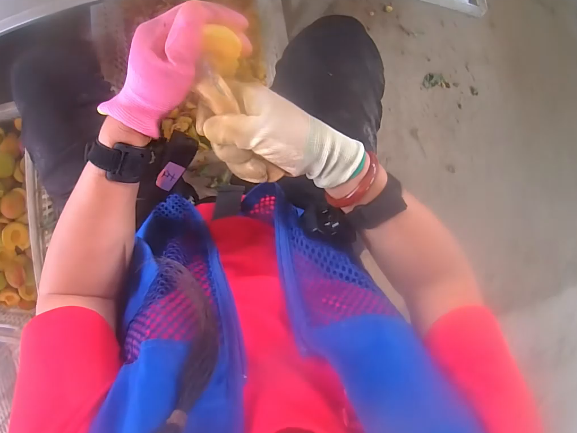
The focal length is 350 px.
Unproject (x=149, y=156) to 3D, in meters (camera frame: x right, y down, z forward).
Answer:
(-0.130, -0.060, 0.310)

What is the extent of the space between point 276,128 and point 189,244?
0.149m

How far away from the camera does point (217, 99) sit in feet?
0.909

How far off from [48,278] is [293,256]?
0.245 metres

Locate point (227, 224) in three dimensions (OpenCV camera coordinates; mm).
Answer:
(-70, 9, 397)

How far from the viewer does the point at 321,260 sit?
32.1 cm

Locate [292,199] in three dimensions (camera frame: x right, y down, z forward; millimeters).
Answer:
(4, -19, 371)

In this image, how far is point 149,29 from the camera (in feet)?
0.749

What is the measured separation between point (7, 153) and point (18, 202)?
0.122 metres

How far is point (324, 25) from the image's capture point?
452 millimetres

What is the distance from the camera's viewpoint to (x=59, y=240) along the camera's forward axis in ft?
0.934

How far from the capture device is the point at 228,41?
0.825 feet

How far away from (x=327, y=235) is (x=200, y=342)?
0.603ft

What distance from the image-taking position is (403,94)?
2.998 ft

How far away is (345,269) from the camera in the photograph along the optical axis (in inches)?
12.38

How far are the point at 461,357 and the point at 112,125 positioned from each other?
0.351 metres

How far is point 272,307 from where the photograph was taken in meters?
0.287
